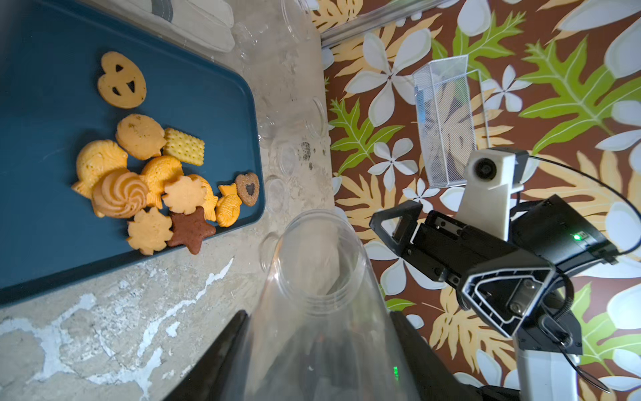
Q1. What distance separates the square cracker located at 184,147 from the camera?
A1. 268 mm.

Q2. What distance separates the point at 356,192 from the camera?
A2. 752 mm.

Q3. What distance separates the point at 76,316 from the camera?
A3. 191 mm.

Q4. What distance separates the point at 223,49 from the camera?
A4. 325 mm.

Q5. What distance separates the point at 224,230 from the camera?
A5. 318 mm.

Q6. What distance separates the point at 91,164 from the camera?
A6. 188 mm.

